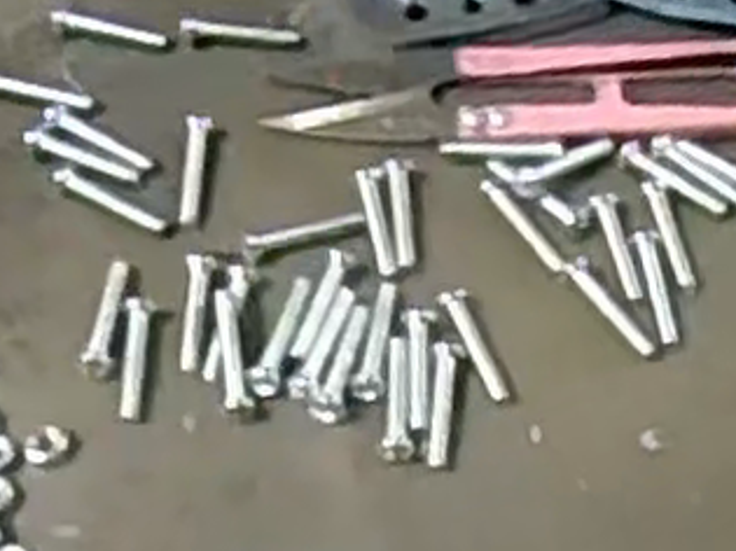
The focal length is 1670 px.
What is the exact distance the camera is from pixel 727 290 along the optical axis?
296 millimetres

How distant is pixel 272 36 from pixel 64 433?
3.57 inches

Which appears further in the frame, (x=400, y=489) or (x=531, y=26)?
(x=531, y=26)

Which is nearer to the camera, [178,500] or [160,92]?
[178,500]

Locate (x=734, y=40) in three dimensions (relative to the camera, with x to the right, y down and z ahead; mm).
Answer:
(71, -45, 317)

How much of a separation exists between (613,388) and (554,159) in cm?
4.7

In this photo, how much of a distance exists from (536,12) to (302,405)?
0.095m

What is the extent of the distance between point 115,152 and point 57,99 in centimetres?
1.7

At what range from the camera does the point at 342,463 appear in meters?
0.282

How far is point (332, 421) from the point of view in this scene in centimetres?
28.4

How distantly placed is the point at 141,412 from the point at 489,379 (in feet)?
0.195

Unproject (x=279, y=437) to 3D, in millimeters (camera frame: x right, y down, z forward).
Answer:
(-15, 27, 284)

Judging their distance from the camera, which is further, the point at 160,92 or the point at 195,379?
the point at 160,92

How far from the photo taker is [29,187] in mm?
314

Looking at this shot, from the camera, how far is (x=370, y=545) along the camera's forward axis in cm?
27.5

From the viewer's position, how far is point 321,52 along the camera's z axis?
326mm

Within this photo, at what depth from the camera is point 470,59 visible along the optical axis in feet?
1.057

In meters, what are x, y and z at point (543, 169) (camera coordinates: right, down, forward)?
(0.032, -0.020, 0.307)

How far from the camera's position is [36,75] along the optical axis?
32.6 centimetres

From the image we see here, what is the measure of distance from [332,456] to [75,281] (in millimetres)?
58

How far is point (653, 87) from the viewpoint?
0.315 meters
